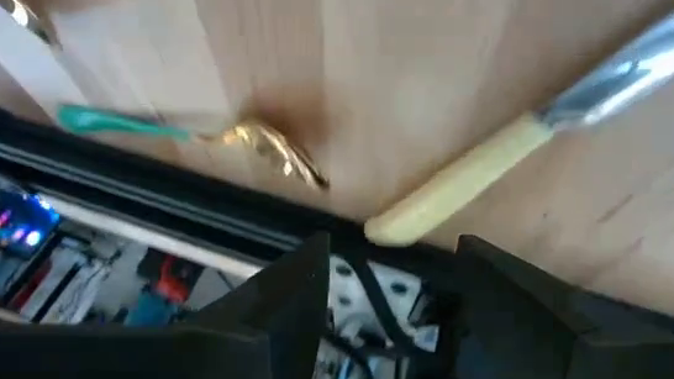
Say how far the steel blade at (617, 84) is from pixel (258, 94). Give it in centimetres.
12.8 cm
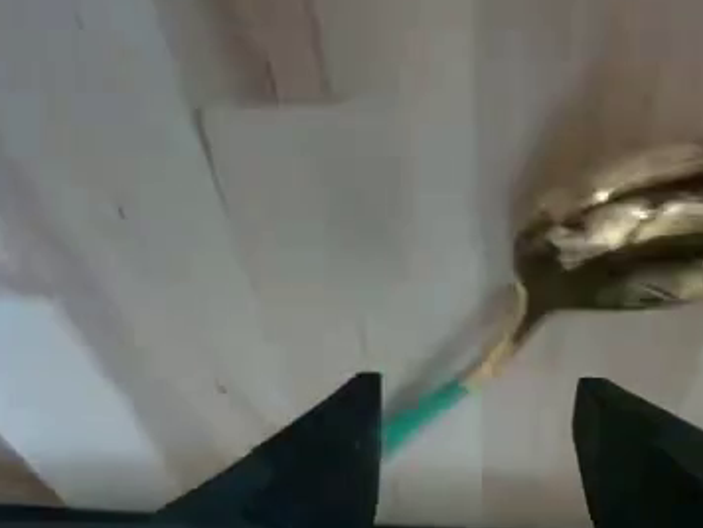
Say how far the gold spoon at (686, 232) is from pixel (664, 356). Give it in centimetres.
4.0 cm
